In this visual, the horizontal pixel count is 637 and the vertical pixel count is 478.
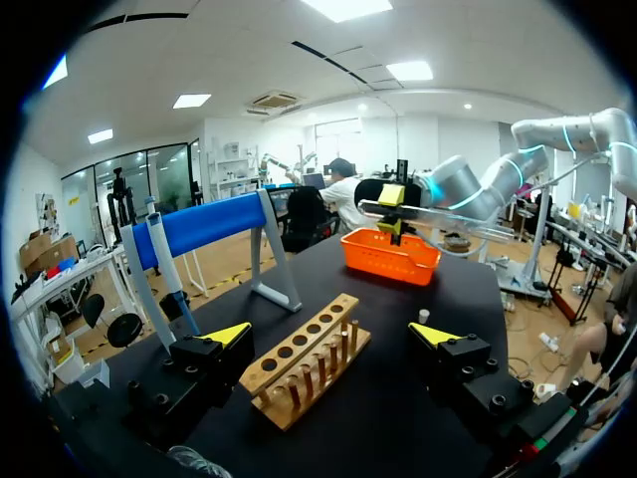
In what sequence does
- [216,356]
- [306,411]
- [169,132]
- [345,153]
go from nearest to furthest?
[216,356] < [306,411] < [169,132] < [345,153]

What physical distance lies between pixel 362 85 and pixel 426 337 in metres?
4.08

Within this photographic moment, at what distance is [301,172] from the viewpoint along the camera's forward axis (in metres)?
3.18

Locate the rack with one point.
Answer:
[303, 358]

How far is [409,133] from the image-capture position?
173.15 inches

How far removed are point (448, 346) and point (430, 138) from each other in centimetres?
544.1

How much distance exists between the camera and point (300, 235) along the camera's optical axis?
164.6cm

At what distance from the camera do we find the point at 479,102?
2413mm

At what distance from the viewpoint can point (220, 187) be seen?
4097mm

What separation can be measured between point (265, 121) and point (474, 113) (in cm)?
502.7

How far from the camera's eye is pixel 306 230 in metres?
1.66

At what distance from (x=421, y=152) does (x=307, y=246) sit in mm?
4366

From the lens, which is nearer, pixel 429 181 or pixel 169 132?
pixel 429 181

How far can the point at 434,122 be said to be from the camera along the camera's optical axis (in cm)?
392.7

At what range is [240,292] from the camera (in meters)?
0.54

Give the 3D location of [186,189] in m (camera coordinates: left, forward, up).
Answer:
(3.918, 4.694, 1.649)

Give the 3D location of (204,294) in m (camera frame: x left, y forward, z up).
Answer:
(1.233, 1.804, -0.442)

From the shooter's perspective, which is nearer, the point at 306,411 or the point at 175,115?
the point at 306,411
